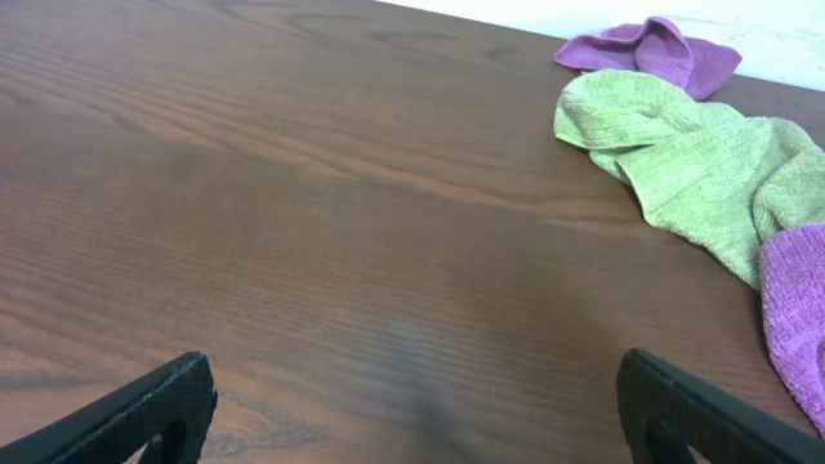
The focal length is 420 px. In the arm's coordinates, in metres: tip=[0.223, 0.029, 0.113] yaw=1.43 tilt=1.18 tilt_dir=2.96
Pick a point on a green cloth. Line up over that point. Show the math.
Green cloth: at (723, 169)
Spot straight below the gripper: below the image
Error right in the image ~ 0.246 m
Error up in the image ~ 0.210 m
Image right, in the arm's axes = (cos(yaw), sin(yaw)) = (cos(1.43), sin(1.43)) = (0.140, 0.990)
Image up, in the arm's axes = (-sin(yaw), cos(yaw)) = (-0.990, 0.140)
Move = error right * image right + error up * image up = 0.246 * (0.140, 0.990) + 0.210 * (-0.990, 0.140) = (-0.173, 0.273) m
Target = tip + move = (0.223, 0.029) + (-0.173, 0.273) = (0.050, 0.302) m
Distance to move = sqrt((-0.173)**2 + 0.273**2) = 0.323 m
Lined up before moving (within 0.02 m)? 0.323 >= 0.02, so no
